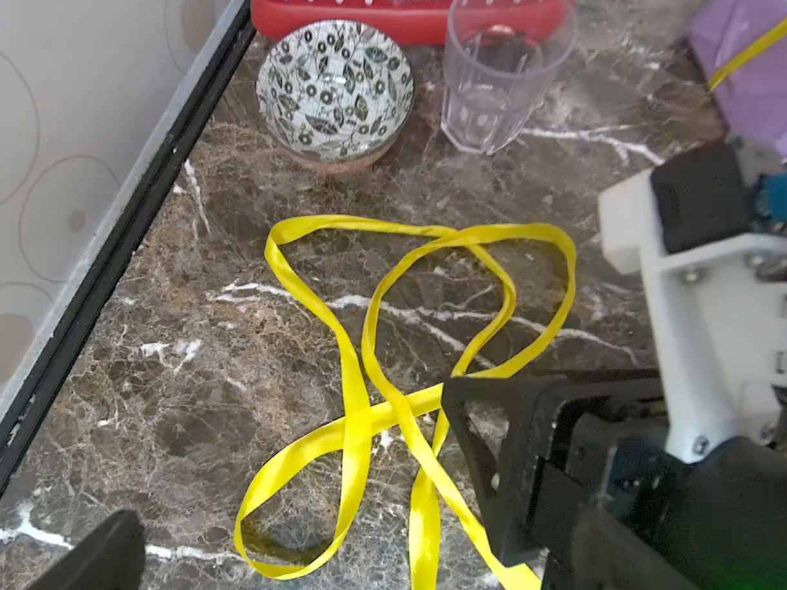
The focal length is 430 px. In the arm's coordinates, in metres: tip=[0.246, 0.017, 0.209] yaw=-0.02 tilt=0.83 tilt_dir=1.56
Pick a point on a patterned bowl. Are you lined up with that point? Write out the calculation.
Patterned bowl: at (334, 93)
Going straight down, the gripper lands at: (358, 490)
Error right in the picture ≈ -0.019 m
Error up in the picture ≈ 0.285 m
Picture right, in the arm's axes = (cos(yaw), sin(yaw)) = (cos(-0.02), sin(-0.02)) = (1.000, -0.020)
Picture up, in the arm's axes = (-sin(yaw), cos(yaw)) = (0.020, 1.000)
Move = error right × picture right + error up × picture up = -0.019 × (1.000, -0.020) + 0.285 × (0.020, 1.000) = (-0.013, 0.285) m
Target = tip + move = (0.246, 0.017) + (-0.013, 0.285) = (0.233, 0.302) m
Distance to move = √((-0.013)² + 0.285²) = 0.285 m
Lined up (within 0.02 m)? 0.285 ≥ 0.02, so no
